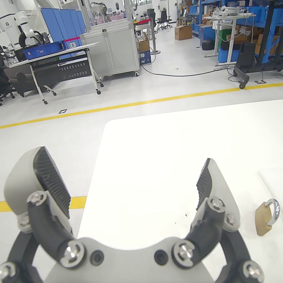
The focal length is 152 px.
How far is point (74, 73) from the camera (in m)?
2.606
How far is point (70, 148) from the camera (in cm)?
165.7
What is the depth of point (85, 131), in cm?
184.0
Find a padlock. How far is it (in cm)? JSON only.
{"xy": [266, 218], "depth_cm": 21.8}
